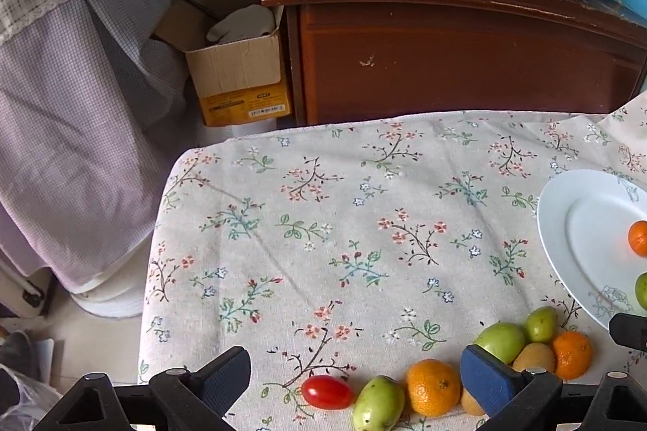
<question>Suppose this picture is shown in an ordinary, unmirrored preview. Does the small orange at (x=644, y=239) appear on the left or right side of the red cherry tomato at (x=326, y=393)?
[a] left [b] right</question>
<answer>b</answer>
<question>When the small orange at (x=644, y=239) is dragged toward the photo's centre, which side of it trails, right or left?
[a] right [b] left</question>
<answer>a</answer>
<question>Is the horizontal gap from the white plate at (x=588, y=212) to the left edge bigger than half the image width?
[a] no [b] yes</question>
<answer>b</answer>
